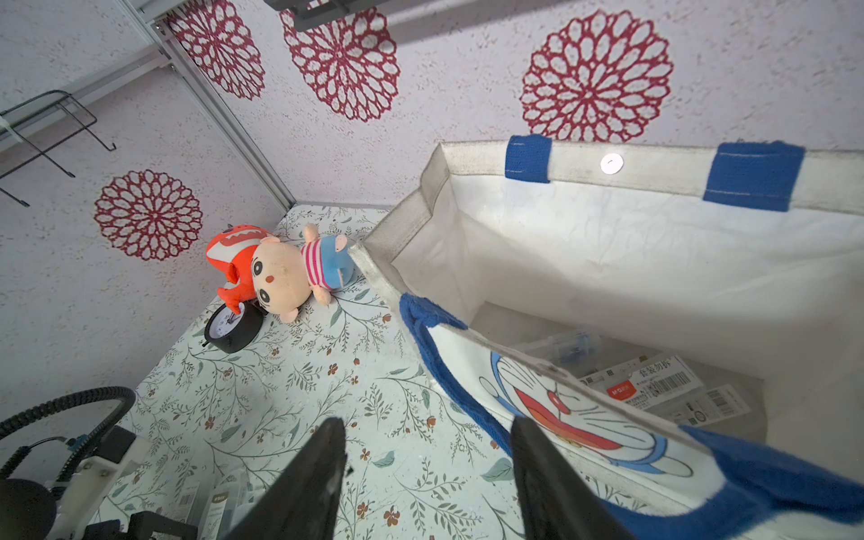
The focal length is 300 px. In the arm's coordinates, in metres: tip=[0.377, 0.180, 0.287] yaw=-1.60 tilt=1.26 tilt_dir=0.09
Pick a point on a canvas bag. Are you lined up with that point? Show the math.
Canvas bag: at (608, 243)
Spot straight below the gripper: (524, 534)
Gap right in the picture ~ 0.117 m
Gap up in the picture ~ 0.157 m
Picture right, in the arm's axes = (cos(yaw), sin(yaw)) = (cos(-1.60), sin(-1.60)) = (-0.029, -1.000)
Picture up, in the arm's axes = (-sin(yaw), cos(yaw)) = (1.000, -0.029)
Move = gap right * picture right + gap up * picture up = 0.117 * (-0.029, -1.000) + 0.157 * (1.000, -0.029) = (0.154, -0.122) m
Goal = tip + move = (0.377, 0.180) + (0.154, -0.122) = (0.531, 0.058) m
Length of the move = sqrt(0.154**2 + (-0.122)**2) = 0.196 m
Lined up (within 0.02 m)? 0.196 >= 0.02, so no
